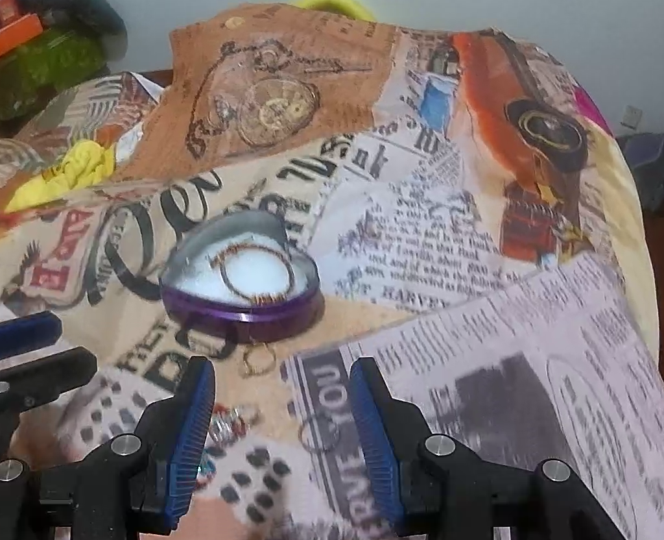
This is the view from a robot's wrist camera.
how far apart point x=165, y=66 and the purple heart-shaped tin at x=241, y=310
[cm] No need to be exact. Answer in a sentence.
That's roughly 166 cm.
